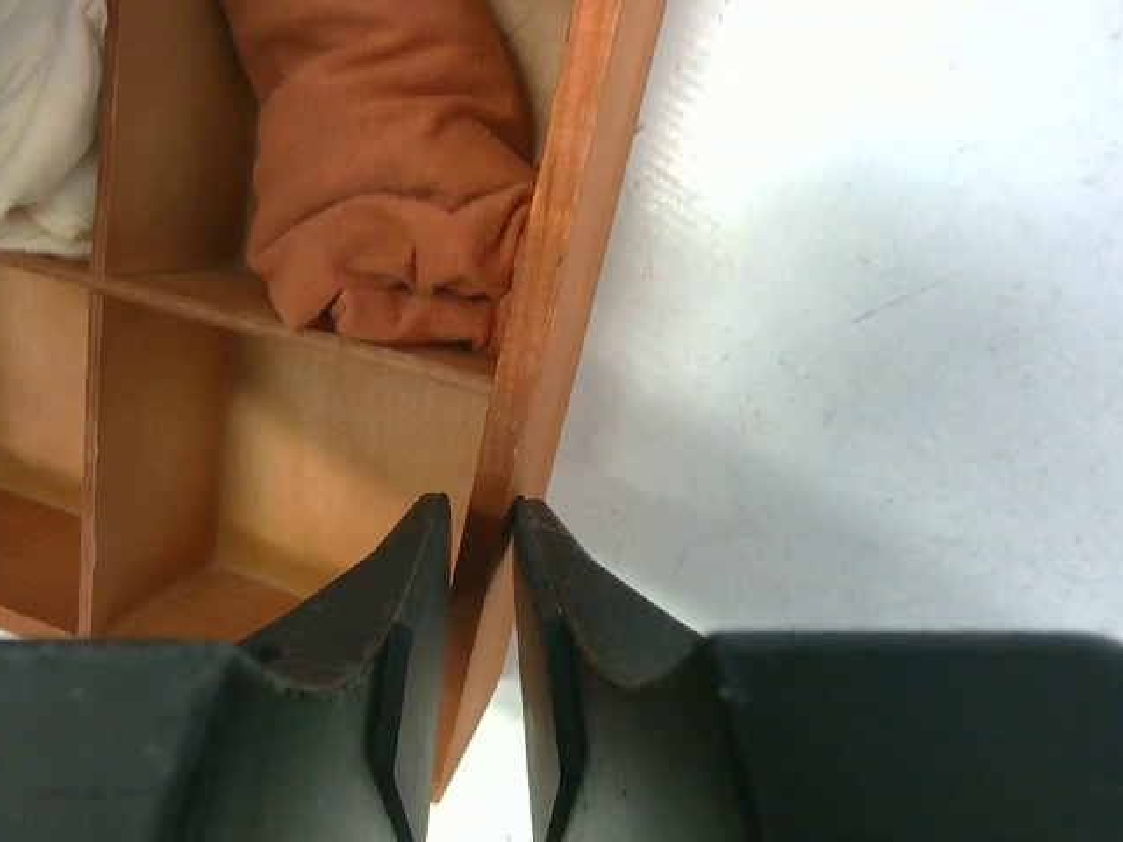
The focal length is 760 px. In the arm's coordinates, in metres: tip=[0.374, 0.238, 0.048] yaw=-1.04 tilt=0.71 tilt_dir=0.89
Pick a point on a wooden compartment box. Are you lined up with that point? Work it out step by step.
Wooden compartment box: at (99, 456)
Where the gripper would land, going straight down: (478, 513)
Error right in the image ≈ -0.079 m
Error up in the image ≈ 0.008 m
Image right, in the arm's axes = (cos(yaw), sin(yaw)) = (cos(-1.04), sin(-1.04)) = (0.506, -0.862)
Image up, in the arm's axes = (-sin(yaw), cos(yaw)) = (0.862, 0.506)
Move = error right × image right + error up × image up = -0.079 × (0.506, -0.862) + 0.008 × (0.862, 0.506) = (-0.033, 0.072) m
Target = tip + move = (0.374, 0.238) + (-0.033, 0.072) = (0.341, 0.310) m
Distance to move = √((-0.033)² + 0.072²) = 0.079 m
Lined up (within 0.02 m)? 0.079 ≥ 0.02, so no
